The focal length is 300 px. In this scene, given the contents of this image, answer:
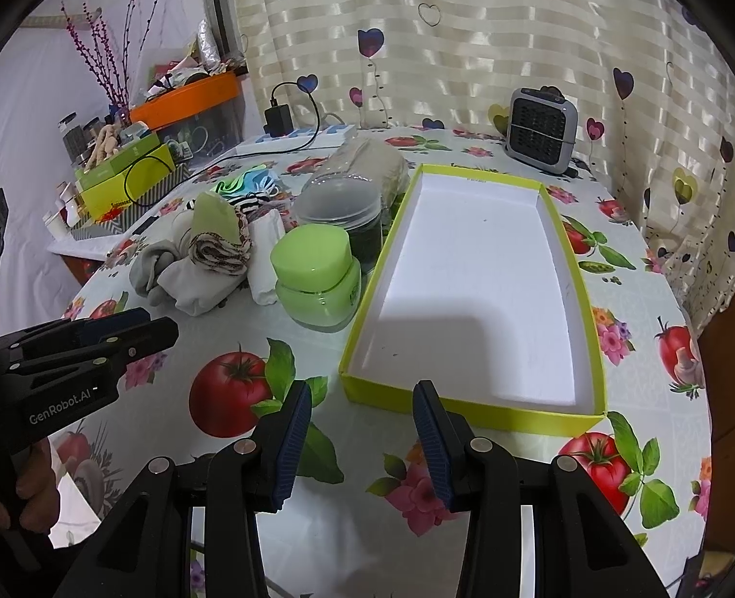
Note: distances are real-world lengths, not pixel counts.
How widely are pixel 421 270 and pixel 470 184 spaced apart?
0.158 metres

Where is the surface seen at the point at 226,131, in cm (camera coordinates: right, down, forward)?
(-36.4, -44.4, 62.5)

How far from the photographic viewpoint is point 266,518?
123 millimetres

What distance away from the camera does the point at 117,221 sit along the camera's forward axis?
39.5 centimetres

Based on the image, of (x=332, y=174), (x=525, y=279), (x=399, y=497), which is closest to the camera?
(x=399, y=497)

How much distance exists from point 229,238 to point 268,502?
0.205 metres

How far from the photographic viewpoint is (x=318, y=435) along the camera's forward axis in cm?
15.9

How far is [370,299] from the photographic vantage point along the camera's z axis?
7.54 inches

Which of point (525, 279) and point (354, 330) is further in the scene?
point (525, 279)

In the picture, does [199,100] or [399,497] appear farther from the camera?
[199,100]

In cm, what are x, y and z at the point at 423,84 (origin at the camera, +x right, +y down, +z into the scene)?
(11.4, -42.9, 47.3)

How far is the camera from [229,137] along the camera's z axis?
64.6 centimetres

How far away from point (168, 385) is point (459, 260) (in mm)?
261

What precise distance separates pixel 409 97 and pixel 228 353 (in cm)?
58.1

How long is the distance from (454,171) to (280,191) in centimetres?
22.1

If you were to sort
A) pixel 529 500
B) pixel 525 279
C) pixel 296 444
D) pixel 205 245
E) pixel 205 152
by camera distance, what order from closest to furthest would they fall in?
1. pixel 529 500
2. pixel 296 444
3. pixel 205 245
4. pixel 525 279
5. pixel 205 152

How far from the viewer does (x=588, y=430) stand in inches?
5.34

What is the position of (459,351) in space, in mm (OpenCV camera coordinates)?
(61, 34, 188)

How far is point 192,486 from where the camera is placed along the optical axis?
0.192ft

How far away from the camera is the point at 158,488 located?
0.163 feet

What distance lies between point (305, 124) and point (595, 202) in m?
0.627

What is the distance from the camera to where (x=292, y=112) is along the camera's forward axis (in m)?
0.589

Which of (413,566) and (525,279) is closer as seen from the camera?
(413,566)
